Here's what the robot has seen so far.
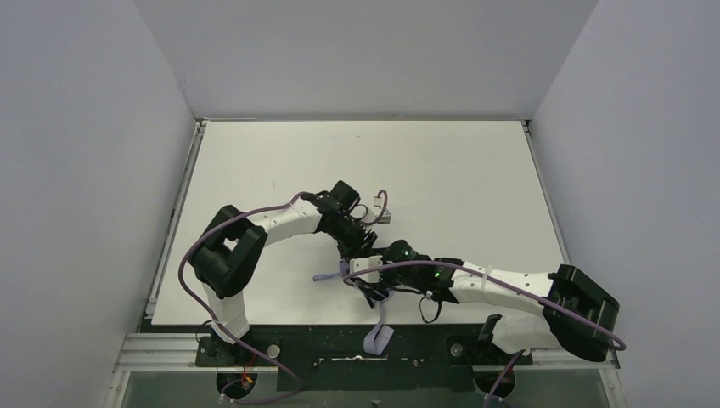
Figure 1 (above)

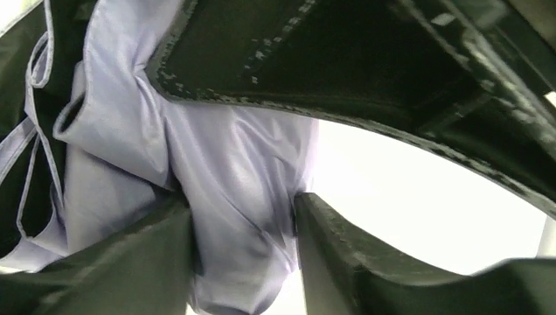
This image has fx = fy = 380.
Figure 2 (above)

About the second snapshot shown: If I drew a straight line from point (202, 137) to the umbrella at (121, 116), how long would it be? 2.4 cm
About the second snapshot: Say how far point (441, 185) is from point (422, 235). 4.9 cm
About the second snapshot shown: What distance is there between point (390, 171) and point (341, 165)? 5.7 cm
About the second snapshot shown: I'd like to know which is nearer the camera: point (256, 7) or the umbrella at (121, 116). point (256, 7)
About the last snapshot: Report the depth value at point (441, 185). 34.9 cm
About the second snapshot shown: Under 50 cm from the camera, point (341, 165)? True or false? true
